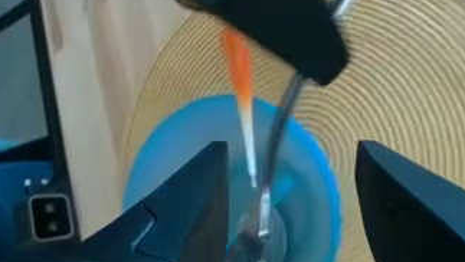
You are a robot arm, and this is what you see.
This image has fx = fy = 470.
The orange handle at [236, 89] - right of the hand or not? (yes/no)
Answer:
no
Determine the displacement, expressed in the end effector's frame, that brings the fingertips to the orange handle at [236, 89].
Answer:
1.0 inches left / 2.3 inches down / 7.9 inches forward
